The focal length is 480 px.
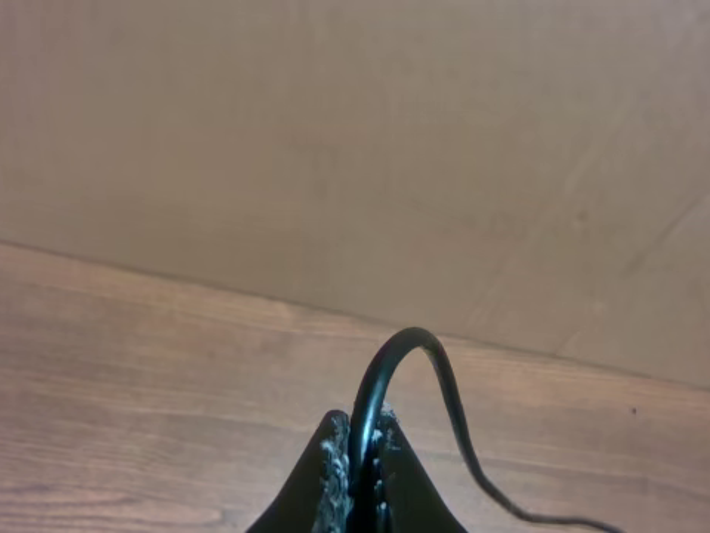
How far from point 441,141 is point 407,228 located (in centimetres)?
11.1

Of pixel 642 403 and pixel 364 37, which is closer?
pixel 364 37

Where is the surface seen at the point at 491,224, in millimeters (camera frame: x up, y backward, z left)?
(46, -518, -149)

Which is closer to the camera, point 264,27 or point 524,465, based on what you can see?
point 264,27

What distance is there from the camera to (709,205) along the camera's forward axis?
0.481 m

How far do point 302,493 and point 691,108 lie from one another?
0.494m

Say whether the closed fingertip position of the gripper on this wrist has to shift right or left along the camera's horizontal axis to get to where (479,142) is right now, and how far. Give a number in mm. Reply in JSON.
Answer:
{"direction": "right", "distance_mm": 117}

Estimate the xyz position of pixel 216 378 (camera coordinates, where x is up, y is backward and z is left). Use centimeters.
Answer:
(-12.2, -53.0, 15.1)

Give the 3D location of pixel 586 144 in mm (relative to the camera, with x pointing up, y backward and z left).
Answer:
(115, -444, -218)

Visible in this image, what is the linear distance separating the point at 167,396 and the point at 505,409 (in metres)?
0.395

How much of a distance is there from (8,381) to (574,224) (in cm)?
59.8

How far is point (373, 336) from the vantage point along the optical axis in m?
0.620

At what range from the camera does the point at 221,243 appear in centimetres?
56.3

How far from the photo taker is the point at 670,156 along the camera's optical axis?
446 mm

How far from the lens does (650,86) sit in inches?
15.83

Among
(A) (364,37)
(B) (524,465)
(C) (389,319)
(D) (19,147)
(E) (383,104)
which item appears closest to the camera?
(A) (364,37)

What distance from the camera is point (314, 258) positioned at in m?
0.570

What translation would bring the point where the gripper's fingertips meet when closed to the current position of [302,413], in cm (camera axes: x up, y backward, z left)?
(-12.6, -43.0, 5.9)

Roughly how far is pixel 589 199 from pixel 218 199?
1.277 ft

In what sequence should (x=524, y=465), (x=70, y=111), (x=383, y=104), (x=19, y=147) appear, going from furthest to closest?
(x=524, y=465) > (x=19, y=147) > (x=70, y=111) > (x=383, y=104)

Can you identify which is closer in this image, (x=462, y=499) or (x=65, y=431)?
(x=65, y=431)

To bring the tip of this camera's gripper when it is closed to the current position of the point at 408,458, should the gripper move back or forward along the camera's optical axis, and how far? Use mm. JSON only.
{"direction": "back", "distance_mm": 22}

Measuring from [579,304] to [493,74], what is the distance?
0.328 meters

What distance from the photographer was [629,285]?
1.863 ft

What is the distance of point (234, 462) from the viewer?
473 mm

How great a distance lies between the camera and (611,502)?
1.771 ft

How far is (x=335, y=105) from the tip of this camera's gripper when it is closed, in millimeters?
386
